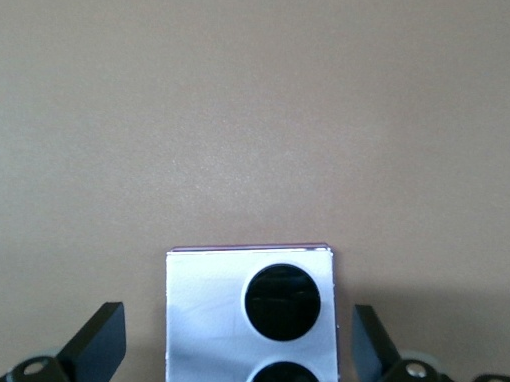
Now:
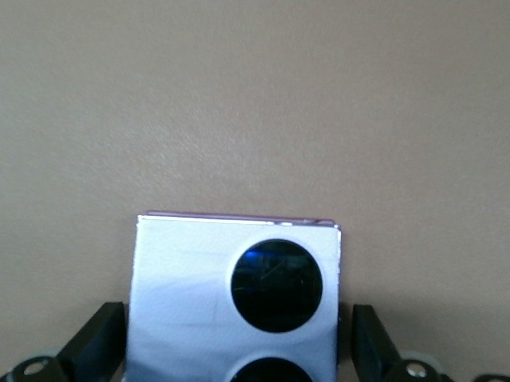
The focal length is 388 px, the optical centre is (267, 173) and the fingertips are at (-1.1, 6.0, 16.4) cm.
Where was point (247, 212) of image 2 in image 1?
[255, 241]
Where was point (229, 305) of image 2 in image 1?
[244, 320]
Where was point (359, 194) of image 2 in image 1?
[350, 216]
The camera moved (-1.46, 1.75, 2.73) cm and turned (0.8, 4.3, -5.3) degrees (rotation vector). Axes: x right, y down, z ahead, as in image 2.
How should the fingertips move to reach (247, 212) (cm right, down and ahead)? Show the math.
Same point in image 1: (255, 241)
Lens distortion: small
Corrected for the turn = (255, 241) rotated by (-0.8, -4.3, 5.3) degrees = (219, 244)
Disparity in y = 244 - 212 = 32 px
Pixels from centre = 244 - 173 = 71 px
Depth = (focal length * move down - pixels from centre * move ahead) / disparity = (388 * 1.75 - 71 * 2.73) / 32 = (679 - 193.83) / 32 = 485.17 / 32 = 15.2 cm
Right of the camera = (x - centre x) * depth / focal length = (247 - 267) * 15.2 / 388 = -0.8 cm
Down from the camera = (y - centre y) * depth / focal length = (212 - 173) * 15.2 / 388 = 1.5 cm
Offset = (right, down, depth) - fingertips = (-0.8, 1.5, 15.2) - (-1.1, 6.0, 16.4) = (0.3, -4.5, -1.2) cm
Between the fingers? no
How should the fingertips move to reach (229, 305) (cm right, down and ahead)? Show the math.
Same point in image 1: (244, 320)
Lens distortion: small
Corrected for the turn = (244, 320) rotated by (-0.8, -4.3, 5.3) degrees = (200, 323)
Disparity in x = 200 - 229 = -29 px
Pixels from centre = 200 - 267 = -67 px
Depth = (focal length * move right - pixels from centre * move ahead) / disparity = (388 * (-1.46) - (-67) * 2.73) / (-29) = (-566.48 - (-182.91)) / (-29) = -383.57 / (-29) = 13.2 cm
Right of the camera = (x - centre x) * depth / focal length = (229 - 267) * 13.2 / 388 = -1.3 cm
Down from the camera = (y - centre y) * depth / focal length = (305 - 173) * 13.2 / 388 = 4.5 cm
Offset = (right, down, depth) - fingertips = (-1.3, 4.5, 13.2) - (-1.1, 6.0, 16.4) = (-0.2, -1.5, -3.2) cm
Between the fingers? no
